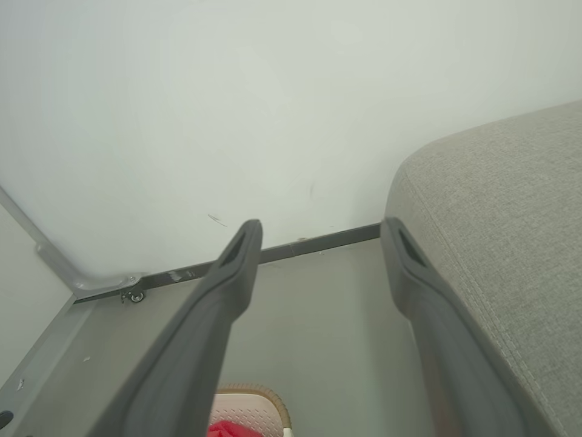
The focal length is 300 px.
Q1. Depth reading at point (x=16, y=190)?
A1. 794 millimeters

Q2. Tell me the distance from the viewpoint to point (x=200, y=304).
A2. 78 millimeters

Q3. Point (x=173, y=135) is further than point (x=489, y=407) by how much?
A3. 637 millimeters

